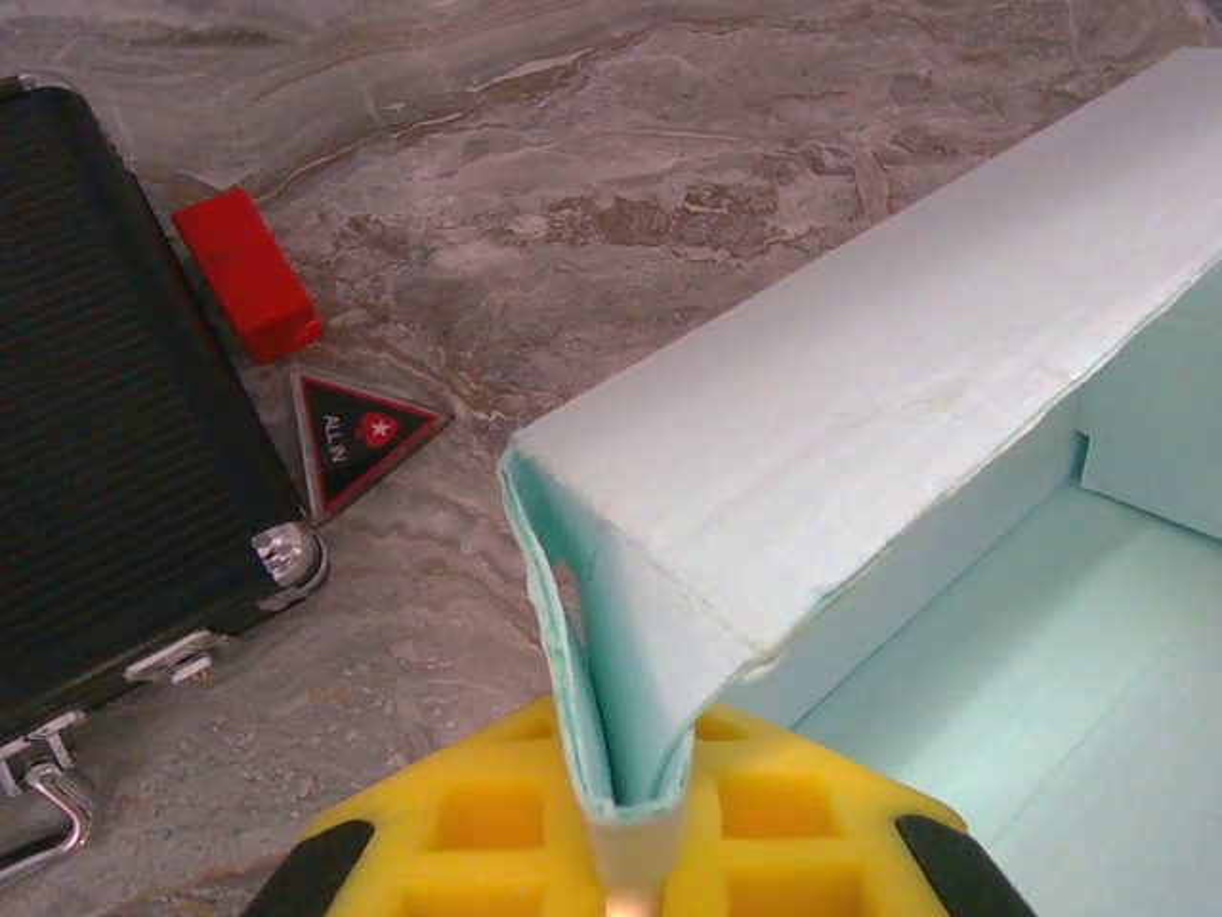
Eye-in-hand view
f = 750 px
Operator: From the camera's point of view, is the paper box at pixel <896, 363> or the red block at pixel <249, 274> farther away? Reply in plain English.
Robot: The red block, I'd say.
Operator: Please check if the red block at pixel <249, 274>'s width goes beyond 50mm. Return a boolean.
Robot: False
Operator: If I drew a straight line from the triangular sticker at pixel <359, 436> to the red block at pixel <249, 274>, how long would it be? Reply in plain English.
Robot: I get 75mm.
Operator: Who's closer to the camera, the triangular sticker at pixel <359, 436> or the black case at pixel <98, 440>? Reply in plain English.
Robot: The closer one is the black case.
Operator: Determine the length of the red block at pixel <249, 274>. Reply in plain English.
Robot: 68mm end to end.
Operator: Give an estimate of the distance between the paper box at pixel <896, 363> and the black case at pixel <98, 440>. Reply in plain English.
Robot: Approximately 238mm.
